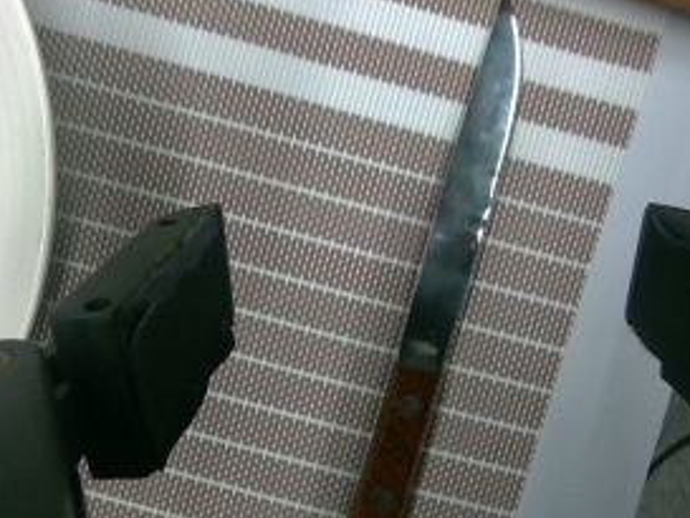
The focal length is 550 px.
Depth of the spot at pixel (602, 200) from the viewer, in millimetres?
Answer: 154 mm
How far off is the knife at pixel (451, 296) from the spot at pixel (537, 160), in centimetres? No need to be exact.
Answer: 5 cm
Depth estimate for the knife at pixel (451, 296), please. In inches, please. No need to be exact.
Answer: 6 in
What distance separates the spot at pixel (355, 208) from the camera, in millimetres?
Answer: 157 mm
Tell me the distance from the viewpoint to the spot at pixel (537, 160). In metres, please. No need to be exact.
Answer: 0.15 m
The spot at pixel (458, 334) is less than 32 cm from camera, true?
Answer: yes
